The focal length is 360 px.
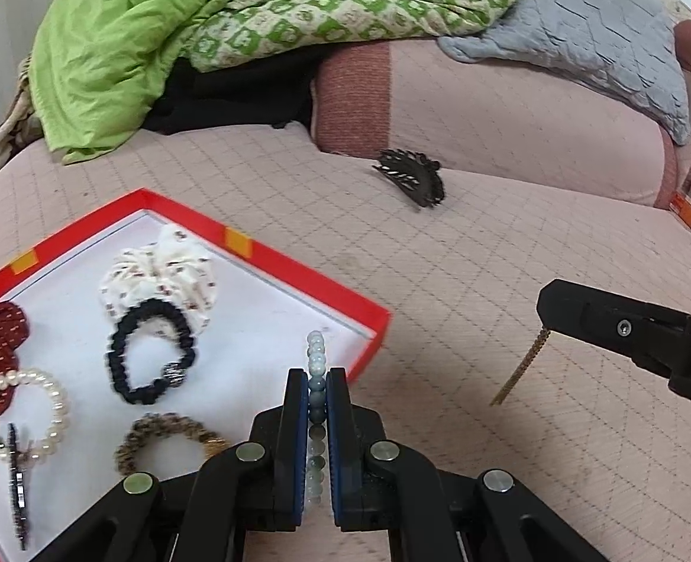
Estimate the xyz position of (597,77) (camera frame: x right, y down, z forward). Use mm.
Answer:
(470, -369, 469)

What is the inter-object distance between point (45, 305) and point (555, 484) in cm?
37.7

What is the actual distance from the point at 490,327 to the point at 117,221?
337mm

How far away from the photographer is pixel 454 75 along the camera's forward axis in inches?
18.03

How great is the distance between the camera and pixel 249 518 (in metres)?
0.065

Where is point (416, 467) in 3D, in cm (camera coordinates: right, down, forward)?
(1.7, 4.2, 7.4)

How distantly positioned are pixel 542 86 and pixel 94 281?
25.92 inches

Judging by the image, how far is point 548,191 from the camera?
50.2 cm

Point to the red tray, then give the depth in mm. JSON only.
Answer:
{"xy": [355, 304], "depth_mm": 224}

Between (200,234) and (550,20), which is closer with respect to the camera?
(200,234)

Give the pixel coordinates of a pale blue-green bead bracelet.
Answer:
[316,357]

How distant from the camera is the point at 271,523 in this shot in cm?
6.6

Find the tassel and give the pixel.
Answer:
[520,368]

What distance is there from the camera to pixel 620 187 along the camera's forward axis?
0.552m

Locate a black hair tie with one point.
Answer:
(148, 351)

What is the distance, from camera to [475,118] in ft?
1.588

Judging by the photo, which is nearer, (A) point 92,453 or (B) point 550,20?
(A) point 92,453

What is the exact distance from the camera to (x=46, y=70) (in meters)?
0.340

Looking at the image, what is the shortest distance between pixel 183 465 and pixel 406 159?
0.369 meters

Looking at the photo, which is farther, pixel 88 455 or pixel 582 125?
pixel 582 125

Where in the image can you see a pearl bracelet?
(25,410)

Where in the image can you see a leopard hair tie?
(165,441)

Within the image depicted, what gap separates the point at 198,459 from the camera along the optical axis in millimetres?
155
